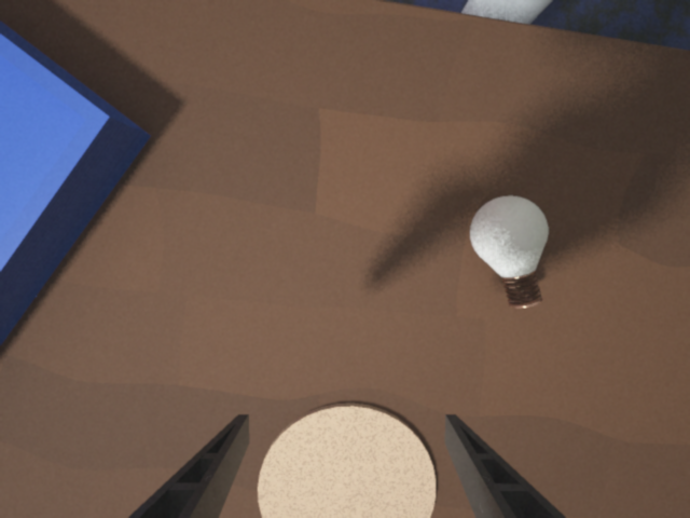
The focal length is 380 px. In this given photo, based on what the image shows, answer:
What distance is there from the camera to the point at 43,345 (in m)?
0.210

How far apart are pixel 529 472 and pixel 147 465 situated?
22.6 centimetres

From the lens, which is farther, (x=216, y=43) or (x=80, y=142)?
(x=216, y=43)

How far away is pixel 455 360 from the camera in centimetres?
21.7

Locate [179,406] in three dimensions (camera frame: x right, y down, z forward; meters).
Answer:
(-0.095, 0.084, 0.215)

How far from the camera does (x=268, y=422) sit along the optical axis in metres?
0.218

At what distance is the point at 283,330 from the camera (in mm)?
213

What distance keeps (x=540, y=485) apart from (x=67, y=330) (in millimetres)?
290

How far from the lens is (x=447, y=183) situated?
20.7 centimetres

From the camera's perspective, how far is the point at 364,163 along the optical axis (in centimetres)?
20.4

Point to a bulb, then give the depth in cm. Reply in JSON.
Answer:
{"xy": [512, 245], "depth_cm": 17.6}

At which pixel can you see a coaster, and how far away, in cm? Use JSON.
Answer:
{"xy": [347, 467], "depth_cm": 21.8}

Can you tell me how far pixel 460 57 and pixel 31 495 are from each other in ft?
1.136

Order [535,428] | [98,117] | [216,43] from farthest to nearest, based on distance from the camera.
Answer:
[535,428], [216,43], [98,117]

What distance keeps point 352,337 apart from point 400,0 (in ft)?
2.726

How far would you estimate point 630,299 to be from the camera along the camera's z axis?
216mm

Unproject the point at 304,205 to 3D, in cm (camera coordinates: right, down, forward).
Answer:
(-2.2, -2.9, 20.6)

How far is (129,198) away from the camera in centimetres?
20.3

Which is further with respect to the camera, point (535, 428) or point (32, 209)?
point (535, 428)
